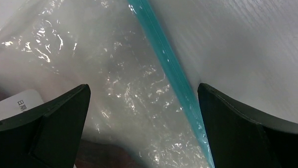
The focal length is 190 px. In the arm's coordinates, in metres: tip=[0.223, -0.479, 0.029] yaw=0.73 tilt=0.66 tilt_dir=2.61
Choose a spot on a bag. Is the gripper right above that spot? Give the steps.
Bag: pixel (80, 59)
Going straight down, the gripper lands at: (146, 84)
Gap right in the image ≈ -0.059 m
Gap up in the image ≈ 0.018 m
Image right, in the arm's axes = (cos(yaw), sin(yaw)) = (cos(0.73), sin(0.73)) = (0.745, 0.667)
Image up, in the arm's axes = (-sin(yaw), cos(yaw)) = (-0.667, 0.745)
Move = gap right × image right + gap up × image up = -0.059 × (0.745, 0.667) + 0.018 × (-0.667, 0.745) = (-0.056, -0.026) m
New position = tip + move = (0.223, -0.479) + (-0.056, -0.026) = (0.167, -0.505) m
Length of the move = √((-0.056)² + (-0.026)²) = 0.062 m
Lined up (within 0.02 m)? 0.062 ≥ 0.02, so no
